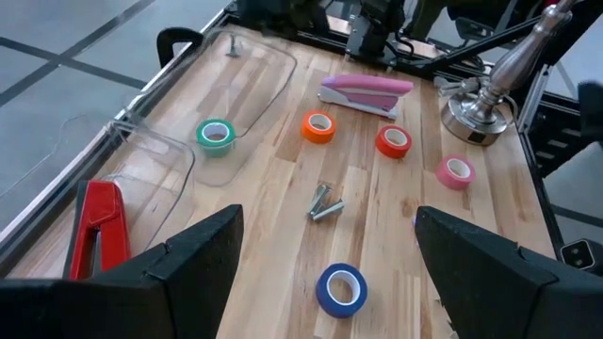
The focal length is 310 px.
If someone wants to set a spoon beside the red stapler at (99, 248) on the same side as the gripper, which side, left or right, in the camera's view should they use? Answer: right
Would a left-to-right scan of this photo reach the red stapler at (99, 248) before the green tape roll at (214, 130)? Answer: yes
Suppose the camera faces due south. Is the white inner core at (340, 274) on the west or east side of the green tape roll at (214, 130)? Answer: west
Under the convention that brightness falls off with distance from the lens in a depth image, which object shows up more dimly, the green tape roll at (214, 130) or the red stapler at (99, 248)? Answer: the green tape roll
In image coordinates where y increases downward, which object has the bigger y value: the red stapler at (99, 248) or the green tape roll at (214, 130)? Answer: the red stapler
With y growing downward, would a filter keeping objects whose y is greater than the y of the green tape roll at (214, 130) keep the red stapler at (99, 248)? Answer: yes
